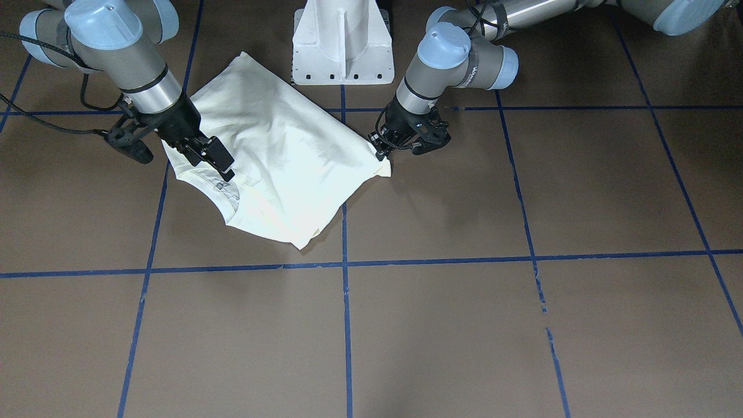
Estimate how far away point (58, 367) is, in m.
0.729
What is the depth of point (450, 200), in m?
0.912
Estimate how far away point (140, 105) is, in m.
0.586
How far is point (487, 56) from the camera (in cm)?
68.7
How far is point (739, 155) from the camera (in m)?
1.001
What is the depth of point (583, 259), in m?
0.858
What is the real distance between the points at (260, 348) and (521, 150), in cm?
73.4
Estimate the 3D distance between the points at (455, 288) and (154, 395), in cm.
59.7
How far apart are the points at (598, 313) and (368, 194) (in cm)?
53.6
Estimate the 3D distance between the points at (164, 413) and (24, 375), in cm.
26.9
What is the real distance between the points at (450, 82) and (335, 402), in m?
0.602
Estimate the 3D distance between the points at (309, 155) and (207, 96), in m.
0.304
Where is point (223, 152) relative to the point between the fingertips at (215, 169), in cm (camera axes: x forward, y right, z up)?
-8.8, 4.8, 1.9
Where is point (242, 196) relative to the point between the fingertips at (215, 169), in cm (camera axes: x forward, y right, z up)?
12.1, 1.4, -4.6
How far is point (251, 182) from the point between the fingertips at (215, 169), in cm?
13.0
